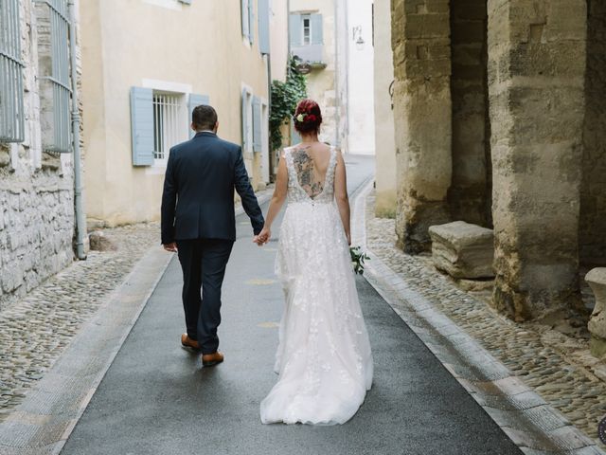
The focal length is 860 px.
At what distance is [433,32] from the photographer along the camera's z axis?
10727 millimetres

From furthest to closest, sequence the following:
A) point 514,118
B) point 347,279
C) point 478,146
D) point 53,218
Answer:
point 478,146, point 53,218, point 514,118, point 347,279

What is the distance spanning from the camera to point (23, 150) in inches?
327

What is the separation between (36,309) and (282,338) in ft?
10.6

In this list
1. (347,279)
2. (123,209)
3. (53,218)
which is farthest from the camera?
(123,209)

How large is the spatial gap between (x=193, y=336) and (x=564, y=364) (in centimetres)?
249

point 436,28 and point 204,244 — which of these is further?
point 436,28

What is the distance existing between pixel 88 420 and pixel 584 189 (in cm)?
729

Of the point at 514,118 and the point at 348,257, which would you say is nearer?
the point at 348,257

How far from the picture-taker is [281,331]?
5121 mm

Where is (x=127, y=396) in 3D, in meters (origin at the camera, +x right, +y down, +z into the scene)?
(-1.00, 0.96, 4.88)

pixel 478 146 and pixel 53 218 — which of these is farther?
pixel 478 146

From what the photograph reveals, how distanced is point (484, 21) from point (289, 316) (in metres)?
7.45

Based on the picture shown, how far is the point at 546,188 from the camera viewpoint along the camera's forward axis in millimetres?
6629

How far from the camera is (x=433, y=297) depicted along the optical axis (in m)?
8.04

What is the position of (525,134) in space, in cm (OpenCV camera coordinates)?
(171, -72, 660)

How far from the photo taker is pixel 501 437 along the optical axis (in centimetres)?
409

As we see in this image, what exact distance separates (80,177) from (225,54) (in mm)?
8621

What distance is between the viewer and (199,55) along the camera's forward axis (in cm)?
1711

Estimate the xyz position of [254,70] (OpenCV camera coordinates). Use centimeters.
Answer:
(-132, -423, 2316)

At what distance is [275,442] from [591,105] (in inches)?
283

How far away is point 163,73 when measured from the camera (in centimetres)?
1595

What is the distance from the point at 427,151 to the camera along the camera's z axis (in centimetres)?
1085
